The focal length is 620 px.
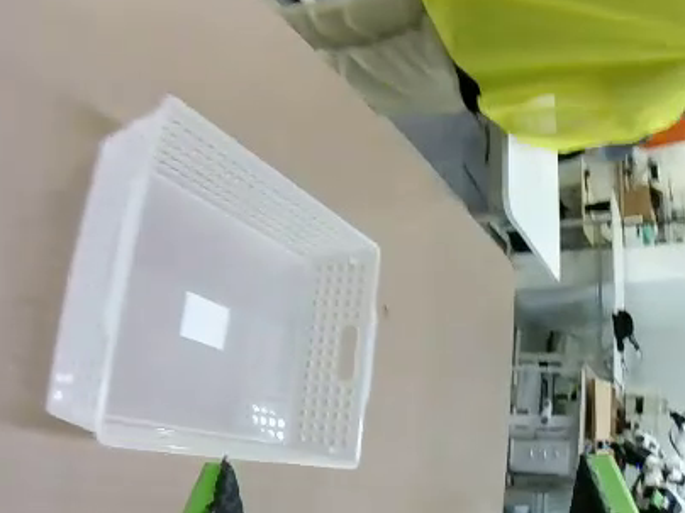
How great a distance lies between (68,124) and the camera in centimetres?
38.4

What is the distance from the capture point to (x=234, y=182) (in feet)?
1.543

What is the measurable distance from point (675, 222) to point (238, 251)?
3.667 metres

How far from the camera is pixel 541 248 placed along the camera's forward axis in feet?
5.055

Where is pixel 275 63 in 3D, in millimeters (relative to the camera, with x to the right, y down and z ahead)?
(-68, -191, 586)

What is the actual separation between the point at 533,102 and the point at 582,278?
111.78 inches

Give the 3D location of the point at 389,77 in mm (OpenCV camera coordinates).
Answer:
(95, -387, 1281)

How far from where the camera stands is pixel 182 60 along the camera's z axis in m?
0.478

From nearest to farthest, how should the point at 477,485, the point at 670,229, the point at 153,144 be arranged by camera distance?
the point at 153,144 → the point at 477,485 → the point at 670,229

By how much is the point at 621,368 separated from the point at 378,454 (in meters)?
2.830

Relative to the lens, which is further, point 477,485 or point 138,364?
point 477,485

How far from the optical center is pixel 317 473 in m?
0.598

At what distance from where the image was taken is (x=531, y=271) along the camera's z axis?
377.2cm

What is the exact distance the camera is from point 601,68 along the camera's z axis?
3.042ft

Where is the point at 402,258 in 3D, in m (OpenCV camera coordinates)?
(0.078, 0.002, 0.799)

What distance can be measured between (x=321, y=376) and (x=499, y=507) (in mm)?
715

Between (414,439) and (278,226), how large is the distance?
0.395 meters

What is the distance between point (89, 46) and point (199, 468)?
330mm

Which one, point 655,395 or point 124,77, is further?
point 655,395

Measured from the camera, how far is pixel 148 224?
0.444 metres

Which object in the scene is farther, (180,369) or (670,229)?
(670,229)

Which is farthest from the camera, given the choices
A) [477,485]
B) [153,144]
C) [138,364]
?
[477,485]

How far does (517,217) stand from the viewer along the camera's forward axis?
1.366 meters
